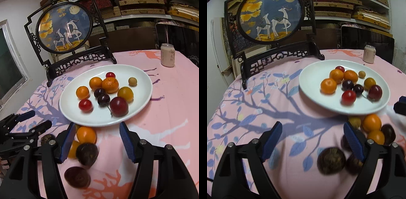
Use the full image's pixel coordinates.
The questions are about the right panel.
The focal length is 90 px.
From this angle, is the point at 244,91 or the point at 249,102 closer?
the point at 249,102

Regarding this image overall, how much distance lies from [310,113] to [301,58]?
35.5 cm

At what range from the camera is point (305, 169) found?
115 mm

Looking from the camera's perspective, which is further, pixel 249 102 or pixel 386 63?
pixel 386 63

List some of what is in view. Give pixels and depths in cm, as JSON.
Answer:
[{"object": "small yellow fruit", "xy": [354, 122], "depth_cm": 14.8}]

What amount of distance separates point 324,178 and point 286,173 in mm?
58

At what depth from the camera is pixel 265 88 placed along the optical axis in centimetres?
28.7

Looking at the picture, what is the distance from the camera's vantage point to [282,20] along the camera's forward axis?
28.6 centimetres

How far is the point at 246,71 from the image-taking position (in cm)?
33.7

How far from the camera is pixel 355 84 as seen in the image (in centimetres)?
24.7

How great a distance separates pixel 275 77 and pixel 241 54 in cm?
19.3

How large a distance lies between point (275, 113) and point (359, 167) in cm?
19.5

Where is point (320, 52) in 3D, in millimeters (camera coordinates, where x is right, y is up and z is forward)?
(84, 283, 511)

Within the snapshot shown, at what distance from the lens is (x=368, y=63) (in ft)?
1.218

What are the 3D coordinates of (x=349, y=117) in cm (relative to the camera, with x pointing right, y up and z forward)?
(7.9, -3.3, 16.0)

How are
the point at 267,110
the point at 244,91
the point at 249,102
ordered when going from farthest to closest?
the point at 244,91, the point at 249,102, the point at 267,110

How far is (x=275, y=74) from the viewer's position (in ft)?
1.106

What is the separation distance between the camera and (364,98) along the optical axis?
199mm
